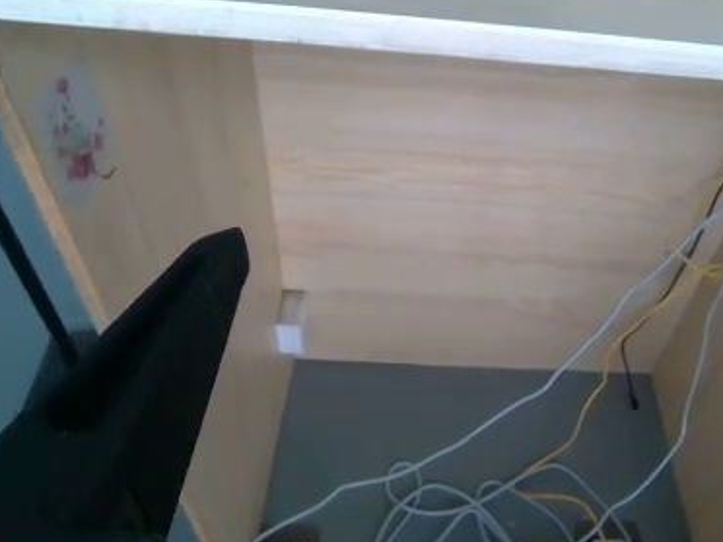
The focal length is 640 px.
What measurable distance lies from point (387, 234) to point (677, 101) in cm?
48.5

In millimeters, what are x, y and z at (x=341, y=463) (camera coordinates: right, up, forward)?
(-31, -345, 1187)

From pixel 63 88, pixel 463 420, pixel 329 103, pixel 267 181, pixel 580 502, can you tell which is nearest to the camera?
pixel 63 88

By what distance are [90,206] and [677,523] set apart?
3.524 feet

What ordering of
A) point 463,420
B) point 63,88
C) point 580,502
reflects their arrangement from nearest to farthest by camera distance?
point 63,88, point 580,502, point 463,420

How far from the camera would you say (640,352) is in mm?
1221

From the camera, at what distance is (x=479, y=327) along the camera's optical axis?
4.029 ft

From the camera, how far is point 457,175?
3.233 feet

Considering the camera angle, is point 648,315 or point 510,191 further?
point 648,315

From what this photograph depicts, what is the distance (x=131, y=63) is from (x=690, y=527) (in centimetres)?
111.0

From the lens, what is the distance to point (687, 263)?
104.3 centimetres

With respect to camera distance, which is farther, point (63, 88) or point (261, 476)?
point (261, 476)

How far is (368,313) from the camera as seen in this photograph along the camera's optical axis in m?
1.23

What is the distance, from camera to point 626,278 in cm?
110.2

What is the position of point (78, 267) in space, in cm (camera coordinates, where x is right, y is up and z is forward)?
(-19.3, 0.3, 48.6)

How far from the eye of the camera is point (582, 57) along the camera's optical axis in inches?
11.28

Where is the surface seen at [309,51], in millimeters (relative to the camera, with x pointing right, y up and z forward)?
(-63, 287, 872)

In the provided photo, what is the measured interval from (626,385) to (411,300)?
48.1cm

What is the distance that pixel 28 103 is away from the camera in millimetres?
409

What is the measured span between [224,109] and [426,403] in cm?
71.1

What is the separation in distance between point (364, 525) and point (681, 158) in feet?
2.58

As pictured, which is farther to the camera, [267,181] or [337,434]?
[337,434]

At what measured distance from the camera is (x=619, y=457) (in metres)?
1.16
